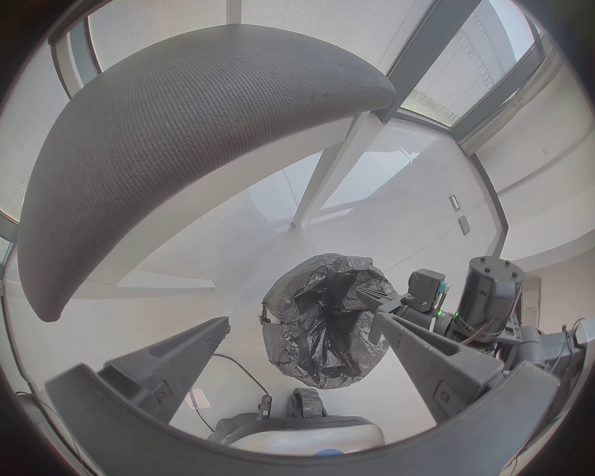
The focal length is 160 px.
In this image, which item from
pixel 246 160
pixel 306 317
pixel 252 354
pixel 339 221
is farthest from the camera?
pixel 339 221

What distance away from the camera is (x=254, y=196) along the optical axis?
523 mm

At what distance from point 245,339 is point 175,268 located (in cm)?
29.5

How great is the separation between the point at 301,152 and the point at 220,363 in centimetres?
54.8

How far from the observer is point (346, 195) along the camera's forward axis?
603mm

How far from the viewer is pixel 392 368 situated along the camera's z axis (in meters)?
0.456

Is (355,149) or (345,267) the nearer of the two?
(345,267)

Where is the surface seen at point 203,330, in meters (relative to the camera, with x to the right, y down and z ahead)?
(-0.045, 0.044, 0.063)

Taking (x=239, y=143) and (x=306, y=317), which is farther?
(x=306, y=317)

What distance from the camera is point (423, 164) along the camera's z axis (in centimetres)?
82.3

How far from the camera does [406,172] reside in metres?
0.742

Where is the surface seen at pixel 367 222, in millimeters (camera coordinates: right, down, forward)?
(269, -65, 590)

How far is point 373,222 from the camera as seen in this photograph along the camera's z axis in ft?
1.958

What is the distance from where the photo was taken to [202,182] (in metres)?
0.101

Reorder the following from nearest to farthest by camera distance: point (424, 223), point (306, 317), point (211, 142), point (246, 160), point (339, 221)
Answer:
point (211, 142)
point (246, 160)
point (306, 317)
point (339, 221)
point (424, 223)

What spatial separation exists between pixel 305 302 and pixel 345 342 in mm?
133

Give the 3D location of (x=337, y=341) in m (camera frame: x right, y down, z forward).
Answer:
(0.082, 0.211, 0.289)

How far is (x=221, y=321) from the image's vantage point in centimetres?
8.0

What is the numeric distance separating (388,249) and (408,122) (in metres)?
1.194

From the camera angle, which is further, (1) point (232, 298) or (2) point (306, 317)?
(1) point (232, 298)

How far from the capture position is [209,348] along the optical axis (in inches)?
2.55

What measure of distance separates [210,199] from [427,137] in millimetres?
1683

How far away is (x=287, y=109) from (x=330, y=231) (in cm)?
49.2
